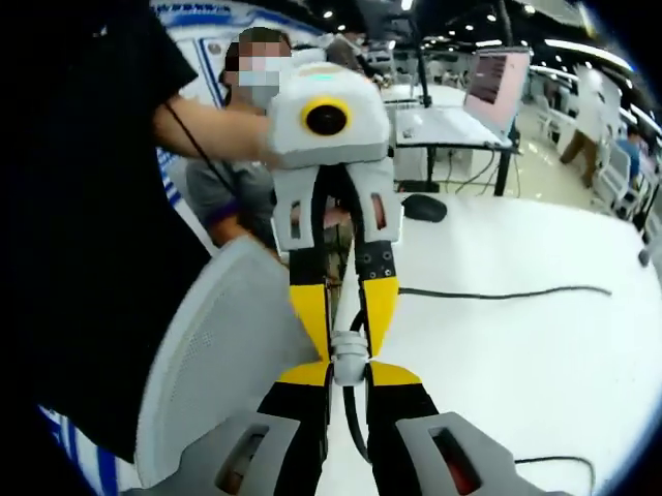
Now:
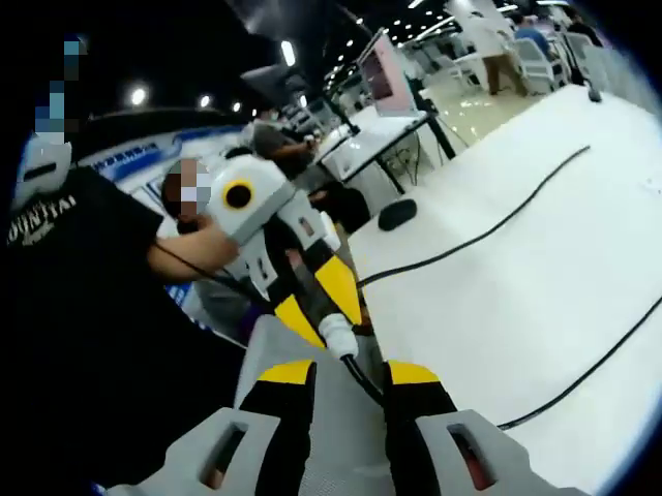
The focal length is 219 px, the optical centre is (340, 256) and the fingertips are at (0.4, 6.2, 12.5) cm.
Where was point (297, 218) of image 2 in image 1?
[371, 190]
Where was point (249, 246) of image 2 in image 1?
[292, 177]
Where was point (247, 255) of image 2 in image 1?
[283, 187]
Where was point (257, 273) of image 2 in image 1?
[285, 217]
